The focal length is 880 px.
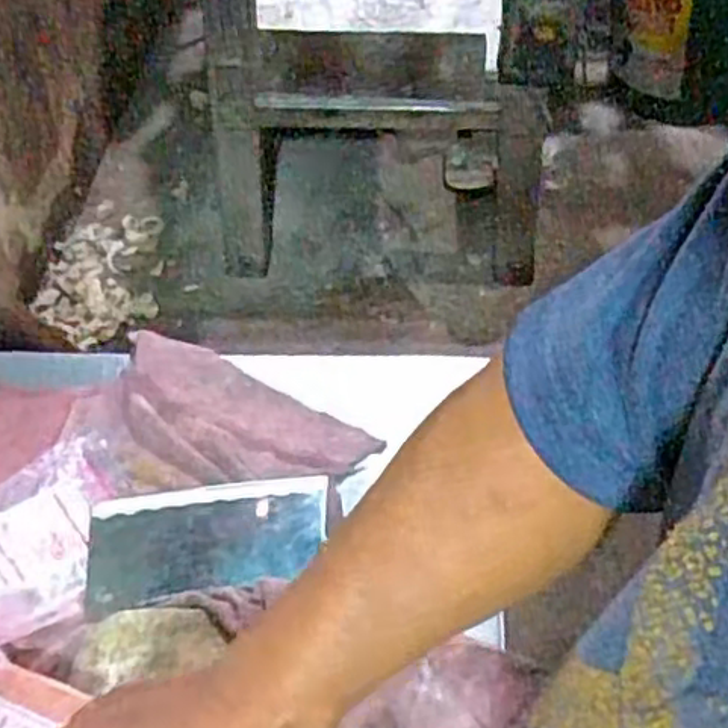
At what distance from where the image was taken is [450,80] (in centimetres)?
157.2

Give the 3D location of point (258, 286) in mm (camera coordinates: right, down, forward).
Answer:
(-229, -174, 1927)

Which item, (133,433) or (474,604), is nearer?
(474,604)

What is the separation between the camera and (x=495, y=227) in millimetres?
1931

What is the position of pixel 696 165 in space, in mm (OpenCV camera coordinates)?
(832, -495, 2092)

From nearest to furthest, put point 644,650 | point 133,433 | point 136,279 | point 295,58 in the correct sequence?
point 644,650 → point 133,433 → point 295,58 → point 136,279

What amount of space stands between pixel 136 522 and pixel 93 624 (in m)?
0.078

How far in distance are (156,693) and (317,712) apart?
0.246ft

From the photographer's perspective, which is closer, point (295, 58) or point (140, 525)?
point (140, 525)

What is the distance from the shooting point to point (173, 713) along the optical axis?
16.17 inches

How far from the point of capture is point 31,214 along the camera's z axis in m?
1.939

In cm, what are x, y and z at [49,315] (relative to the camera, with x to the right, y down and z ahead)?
(-65.5, -11.0, 189.2)

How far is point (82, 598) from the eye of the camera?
0.661 metres

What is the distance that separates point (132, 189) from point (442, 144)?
0.758 metres

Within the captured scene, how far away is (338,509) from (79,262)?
1440 mm

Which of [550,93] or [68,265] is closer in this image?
[550,93]

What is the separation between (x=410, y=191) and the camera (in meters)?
1.898

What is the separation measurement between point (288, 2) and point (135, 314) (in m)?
0.720

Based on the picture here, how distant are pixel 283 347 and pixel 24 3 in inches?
35.06

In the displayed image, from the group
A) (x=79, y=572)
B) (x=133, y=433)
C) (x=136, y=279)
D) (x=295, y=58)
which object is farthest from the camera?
(x=136, y=279)

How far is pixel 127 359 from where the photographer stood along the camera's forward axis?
2.594 feet

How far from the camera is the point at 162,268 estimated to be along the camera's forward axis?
77.77 inches

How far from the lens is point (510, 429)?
1.307 feet
